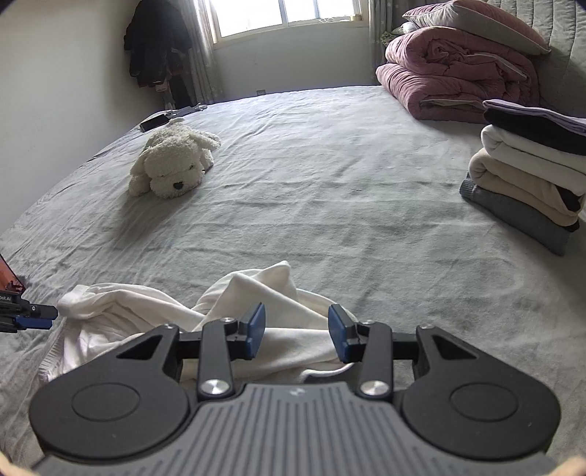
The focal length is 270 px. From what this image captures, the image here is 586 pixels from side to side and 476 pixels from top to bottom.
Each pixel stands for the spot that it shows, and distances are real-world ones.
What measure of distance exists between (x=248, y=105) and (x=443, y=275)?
122.6cm

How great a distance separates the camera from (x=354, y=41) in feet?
5.920

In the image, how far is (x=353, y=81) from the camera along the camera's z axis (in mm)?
2026

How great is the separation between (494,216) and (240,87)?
2.541m

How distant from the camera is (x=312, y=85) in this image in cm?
213.5

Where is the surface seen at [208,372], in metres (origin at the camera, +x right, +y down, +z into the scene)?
(-0.022, 0.033, 0.061)

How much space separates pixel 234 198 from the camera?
1.490 feet

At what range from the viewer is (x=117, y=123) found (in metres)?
1.795

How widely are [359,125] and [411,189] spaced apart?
36.7 cm

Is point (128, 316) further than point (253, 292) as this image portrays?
Yes

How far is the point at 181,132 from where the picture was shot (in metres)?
0.583

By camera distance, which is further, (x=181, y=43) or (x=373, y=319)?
(x=181, y=43)

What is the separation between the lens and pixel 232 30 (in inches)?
78.75

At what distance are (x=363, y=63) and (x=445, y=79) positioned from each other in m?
1.651

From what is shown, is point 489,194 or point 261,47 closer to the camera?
point 489,194

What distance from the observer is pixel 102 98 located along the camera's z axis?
1577 mm

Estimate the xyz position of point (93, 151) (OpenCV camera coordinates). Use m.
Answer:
(-1.569, -0.716, 1.611)
